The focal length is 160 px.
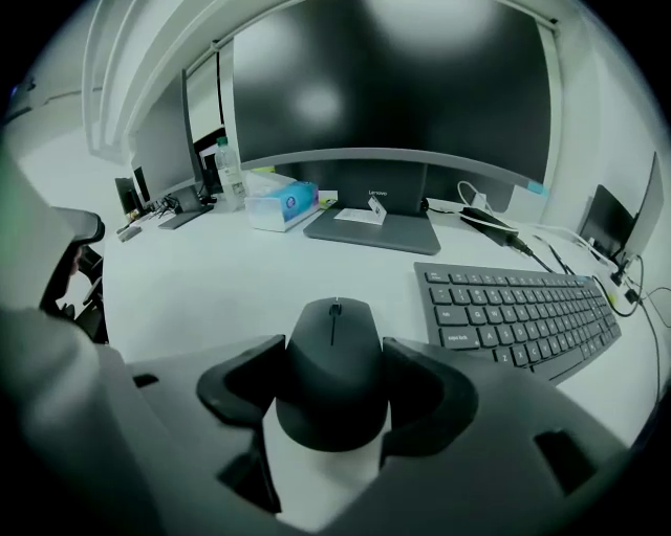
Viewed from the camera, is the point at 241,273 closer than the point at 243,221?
Yes

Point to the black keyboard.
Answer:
(524,311)

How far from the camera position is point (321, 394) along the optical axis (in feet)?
0.21

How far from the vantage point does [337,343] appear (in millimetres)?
83

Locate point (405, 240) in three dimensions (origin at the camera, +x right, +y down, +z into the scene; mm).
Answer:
(101, -34, 217)

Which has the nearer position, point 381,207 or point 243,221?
point 381,207

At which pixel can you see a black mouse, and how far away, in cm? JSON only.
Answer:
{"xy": [333, 360], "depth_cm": 7.4}

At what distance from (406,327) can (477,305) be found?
6.6cm

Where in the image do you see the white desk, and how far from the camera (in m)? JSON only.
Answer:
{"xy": [209, 282], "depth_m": 0.177}

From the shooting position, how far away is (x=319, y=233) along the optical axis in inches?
9.60

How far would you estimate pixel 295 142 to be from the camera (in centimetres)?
21.4

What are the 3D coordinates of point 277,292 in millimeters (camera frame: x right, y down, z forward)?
(-61, 31, 160)

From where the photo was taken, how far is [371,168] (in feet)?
0.86

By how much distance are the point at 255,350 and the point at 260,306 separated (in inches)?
3.62

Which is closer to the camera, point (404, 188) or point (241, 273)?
point (241, 273)

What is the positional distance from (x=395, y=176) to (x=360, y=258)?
18.1cm

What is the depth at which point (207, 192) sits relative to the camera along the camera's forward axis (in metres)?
0.58

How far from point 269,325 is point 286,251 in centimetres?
11.9

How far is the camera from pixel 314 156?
0.22m

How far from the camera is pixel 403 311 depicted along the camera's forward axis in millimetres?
133
